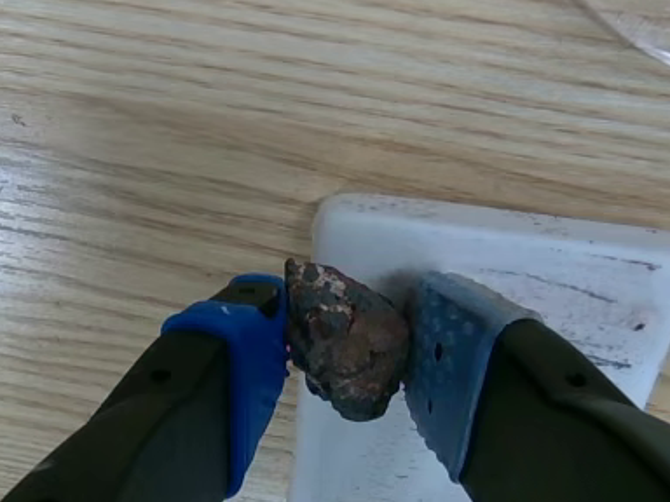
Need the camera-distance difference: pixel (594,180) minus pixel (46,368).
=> -2.4 centimetres
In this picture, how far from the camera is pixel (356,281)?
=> 12.7 centimetres
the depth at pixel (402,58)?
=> 11.6 centimetres
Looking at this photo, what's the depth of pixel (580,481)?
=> 9.2 centimetres
